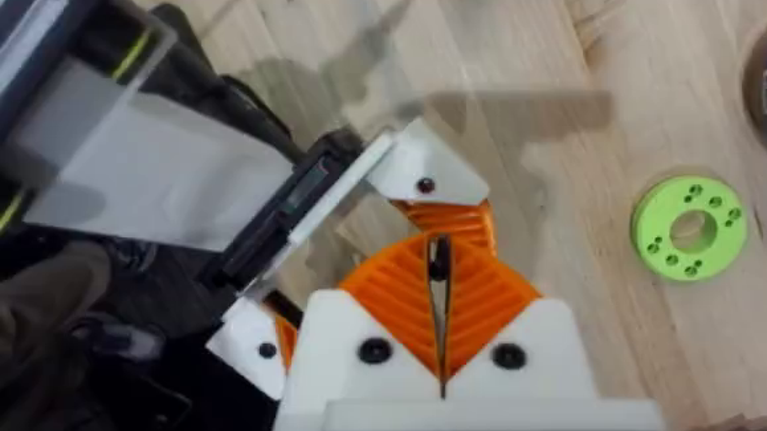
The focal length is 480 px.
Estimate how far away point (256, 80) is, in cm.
41.0
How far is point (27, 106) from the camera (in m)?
0.129
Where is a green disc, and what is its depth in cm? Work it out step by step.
Pixel: (686, 224)
Opposite edges: (632, 228), (746, 228)
Apparent span = 746 - 632 = 114 px
Actual span ≈ 9.0 cm
Depth = focal length * actual span / apparent span = 480 * 9.0 / 114 = 37.9 cm
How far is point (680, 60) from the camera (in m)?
0.386
